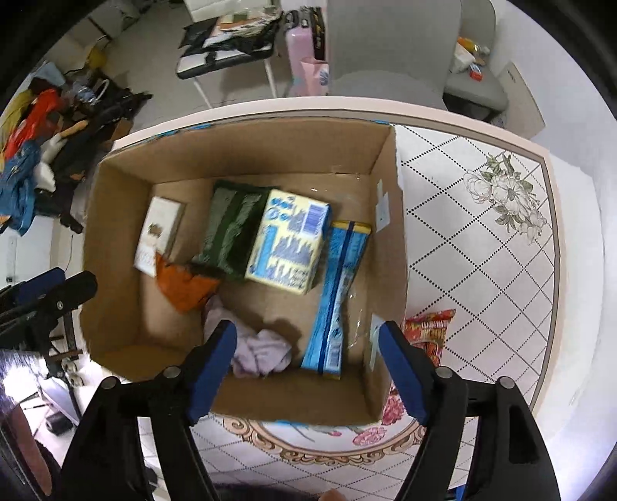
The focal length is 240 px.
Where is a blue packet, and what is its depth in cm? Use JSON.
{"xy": [337, 292], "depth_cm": 23.6}
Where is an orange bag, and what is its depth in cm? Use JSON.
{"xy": [185, 287], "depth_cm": 23.4}
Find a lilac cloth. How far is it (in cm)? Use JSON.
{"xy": [258, 351], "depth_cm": 22.7}
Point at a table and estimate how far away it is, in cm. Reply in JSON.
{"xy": [481, 269], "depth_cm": 25.9}
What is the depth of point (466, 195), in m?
0.27
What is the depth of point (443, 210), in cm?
26.7
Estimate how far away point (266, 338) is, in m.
0.23
